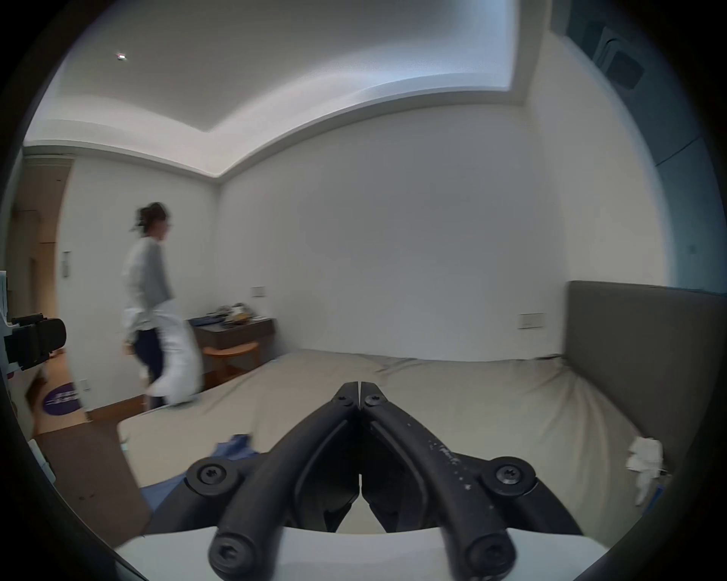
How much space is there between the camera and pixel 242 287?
7.123ft

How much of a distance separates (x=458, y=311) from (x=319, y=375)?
3.097 ft

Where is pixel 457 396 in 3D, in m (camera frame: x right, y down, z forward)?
(0.441, 0.494, 0.868)

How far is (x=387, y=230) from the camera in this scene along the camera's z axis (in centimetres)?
143.6

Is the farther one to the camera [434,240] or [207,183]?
[207,183]

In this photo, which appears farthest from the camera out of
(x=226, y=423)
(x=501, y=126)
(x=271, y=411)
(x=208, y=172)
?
(x=208, y=172)

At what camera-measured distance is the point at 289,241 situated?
1.814m

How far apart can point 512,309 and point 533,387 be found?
19.68 inches

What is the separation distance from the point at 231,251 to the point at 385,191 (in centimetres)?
193.9

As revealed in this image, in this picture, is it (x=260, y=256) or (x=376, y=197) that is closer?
(x=376, y=197)

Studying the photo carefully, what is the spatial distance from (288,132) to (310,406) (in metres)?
2.146

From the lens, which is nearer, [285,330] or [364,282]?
[364,282]

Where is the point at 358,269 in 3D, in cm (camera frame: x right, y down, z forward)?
(-4.2, -15.8, 155.0)

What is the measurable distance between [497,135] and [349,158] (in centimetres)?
114.2

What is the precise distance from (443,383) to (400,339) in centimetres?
48.6

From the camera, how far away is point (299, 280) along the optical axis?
179.2cm

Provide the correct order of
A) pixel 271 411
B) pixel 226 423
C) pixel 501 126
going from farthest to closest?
pixel 501 126, pixel 271 411, pixel 226 423

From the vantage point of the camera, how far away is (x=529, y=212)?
1.019 meters

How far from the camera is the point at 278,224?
1868 millimetres

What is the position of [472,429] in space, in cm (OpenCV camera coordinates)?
(39.8, 51.1, 61.7)

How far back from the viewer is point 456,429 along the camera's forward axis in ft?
2.093

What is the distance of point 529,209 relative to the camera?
1.014 metres

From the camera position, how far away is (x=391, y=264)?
1.441m
